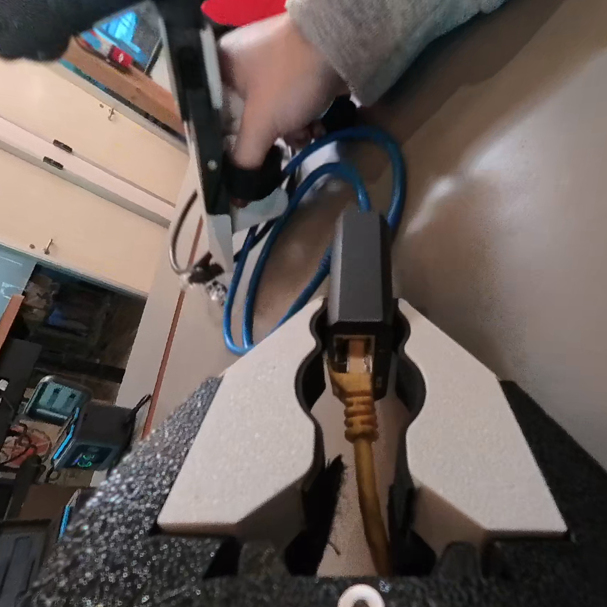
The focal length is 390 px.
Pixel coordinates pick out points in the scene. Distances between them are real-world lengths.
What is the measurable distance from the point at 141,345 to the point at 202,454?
50.9 centimetres

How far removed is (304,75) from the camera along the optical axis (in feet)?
0.764

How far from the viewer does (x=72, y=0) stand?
0.684ft

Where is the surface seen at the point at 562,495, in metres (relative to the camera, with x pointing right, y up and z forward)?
(0.045, -0.033, 0.058)

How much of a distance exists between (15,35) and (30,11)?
13 millimetres

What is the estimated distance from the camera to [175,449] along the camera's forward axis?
0.251 ft

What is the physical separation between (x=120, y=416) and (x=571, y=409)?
436 millimetres

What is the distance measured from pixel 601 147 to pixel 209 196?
205 mm

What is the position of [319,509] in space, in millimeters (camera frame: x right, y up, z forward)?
(7, -90, 160)

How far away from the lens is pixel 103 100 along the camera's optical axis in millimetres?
4887

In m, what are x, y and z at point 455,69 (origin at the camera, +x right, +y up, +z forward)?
(0.080, 0.119, 0.205)

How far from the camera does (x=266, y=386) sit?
9.1 cm

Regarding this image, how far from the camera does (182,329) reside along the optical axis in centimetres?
42.9

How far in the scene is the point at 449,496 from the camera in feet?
0.200

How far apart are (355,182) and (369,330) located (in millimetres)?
135

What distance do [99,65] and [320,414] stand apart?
12.656 feet

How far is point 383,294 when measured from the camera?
11.8cm

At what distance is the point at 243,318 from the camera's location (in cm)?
28.7
